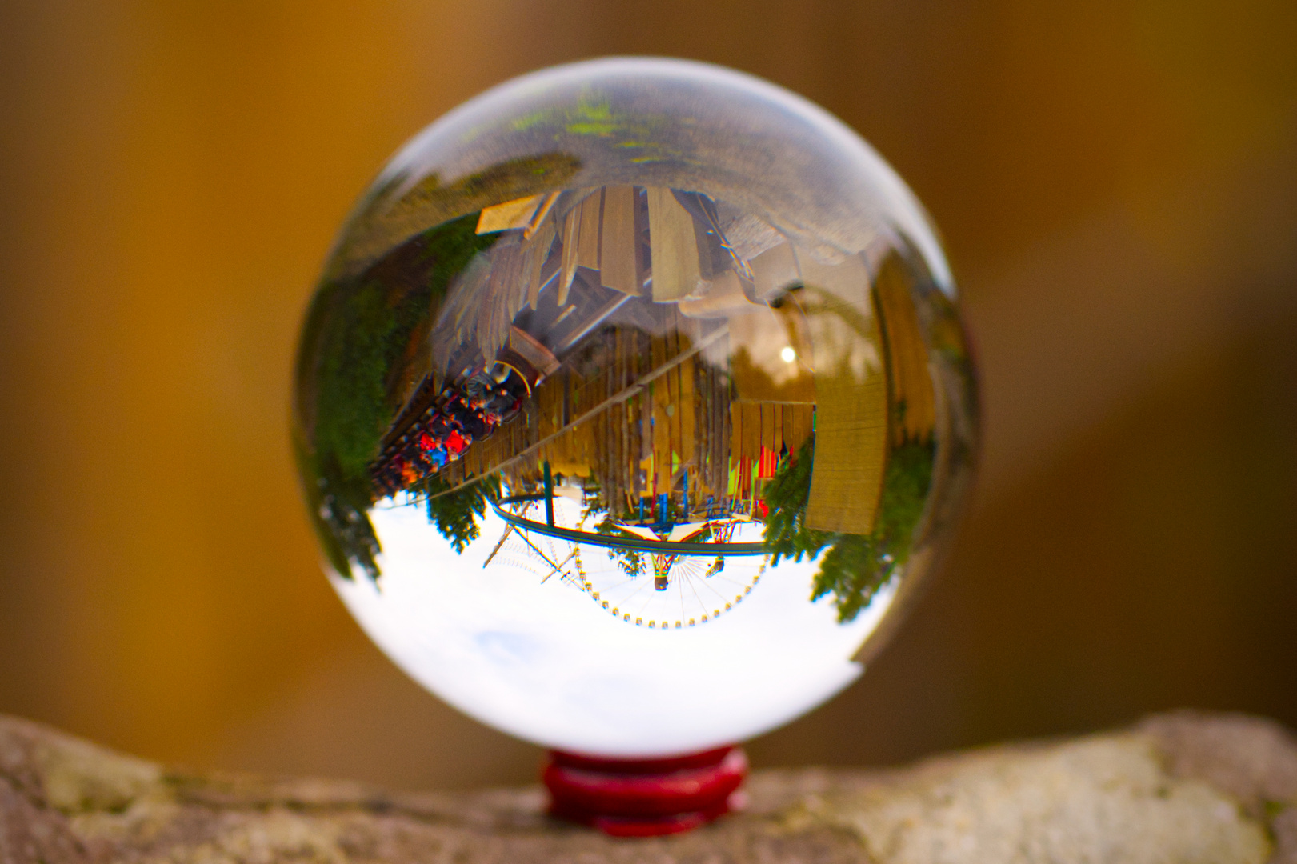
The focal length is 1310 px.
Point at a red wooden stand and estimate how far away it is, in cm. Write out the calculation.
Pixel: (646, 792)
Edge pixels: (550, 794), (742, 782)
Size in the image = √((742 − 550)² + (794 − 782)²) = 192 px
Physical size ≈ 2.3 cm
Distance from the camera = focal length × physical size ÷ size in the image = 1310 × 2.3 ÷ 192 = 15.7 cm
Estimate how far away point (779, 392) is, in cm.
12.2
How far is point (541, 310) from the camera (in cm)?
12.2
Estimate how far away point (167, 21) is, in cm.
20.9
